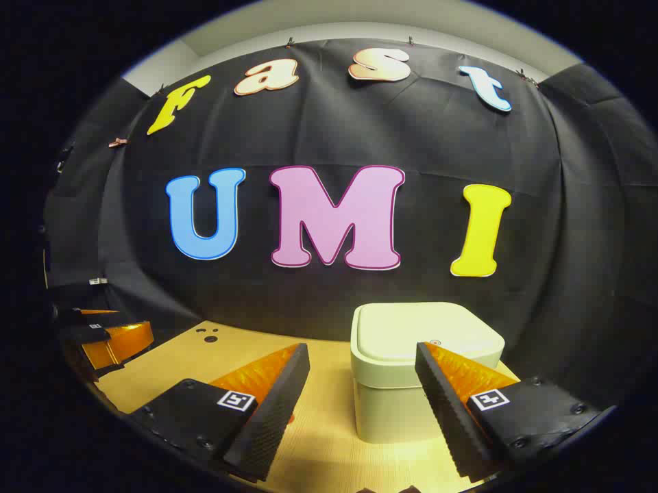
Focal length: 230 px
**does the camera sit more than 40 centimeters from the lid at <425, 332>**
no

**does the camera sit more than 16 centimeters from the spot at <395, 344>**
yes

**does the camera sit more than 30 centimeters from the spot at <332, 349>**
yes

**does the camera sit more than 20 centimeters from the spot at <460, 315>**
yes

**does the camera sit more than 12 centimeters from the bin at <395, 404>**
yes

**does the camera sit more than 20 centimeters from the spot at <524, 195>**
yes

